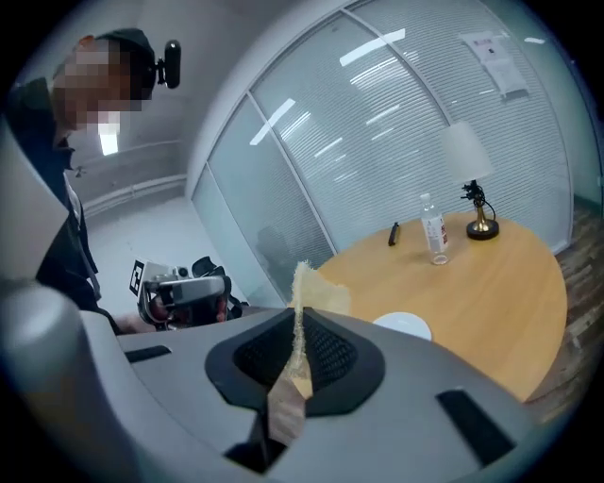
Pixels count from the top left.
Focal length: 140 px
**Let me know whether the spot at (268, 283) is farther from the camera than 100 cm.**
Yes

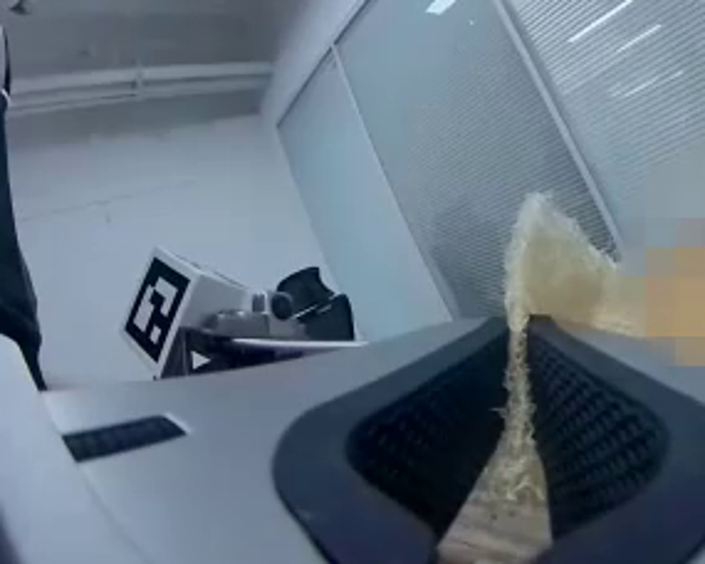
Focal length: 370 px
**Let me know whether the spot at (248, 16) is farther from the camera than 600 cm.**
No

